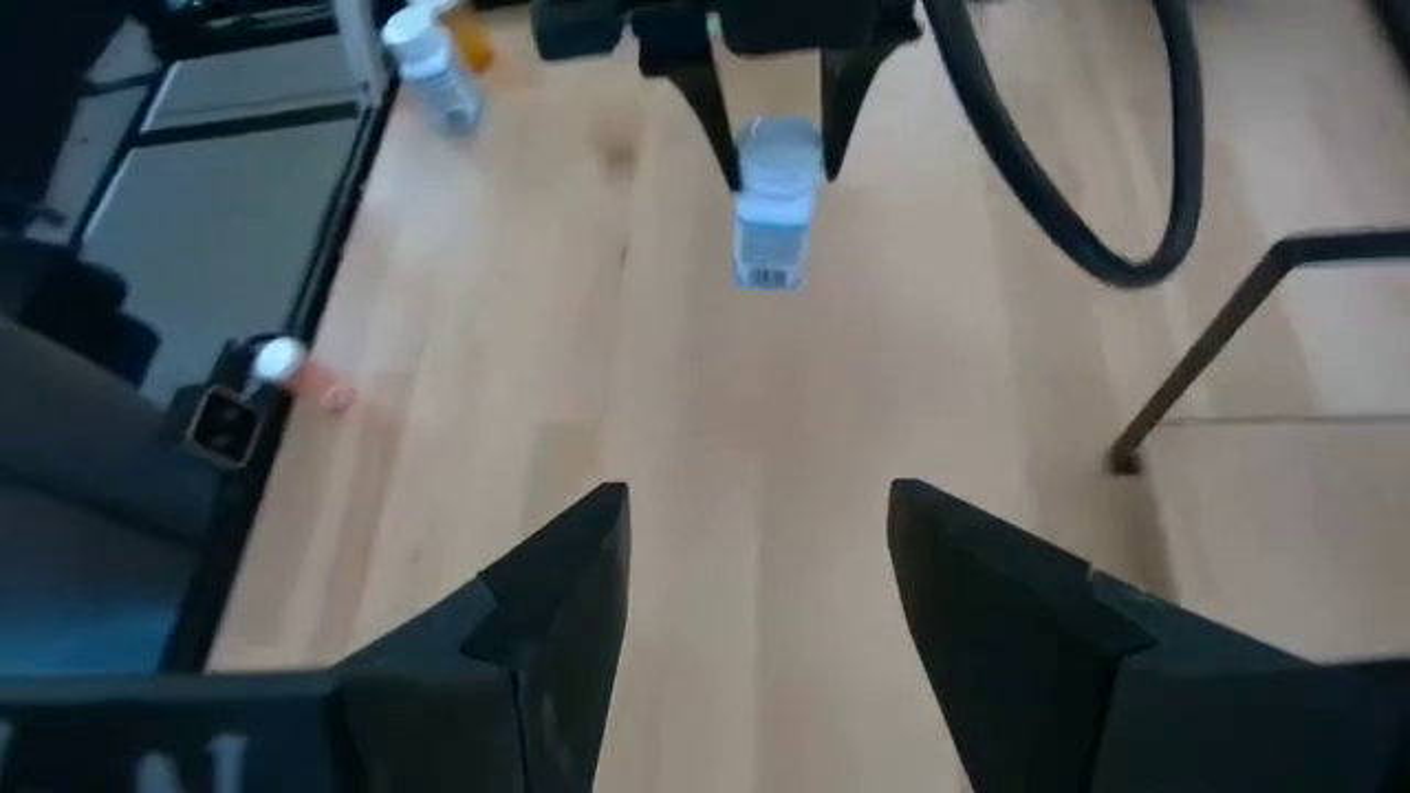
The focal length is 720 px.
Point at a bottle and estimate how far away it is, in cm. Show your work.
Pixel: (437, 78)
Endpoints: (408, 85), (458, 57)
Size in the image = sqrt((458 - 408)^2 + (85 - 57)^2) = 57 px
True size ≈ 4.4 cm
Distance from the camera = focal length * true size / size in the image = 720 * 4.4 / 57 = 55.6 cm
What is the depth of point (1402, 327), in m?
0.364
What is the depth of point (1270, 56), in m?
0.454
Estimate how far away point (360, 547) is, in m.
0.434
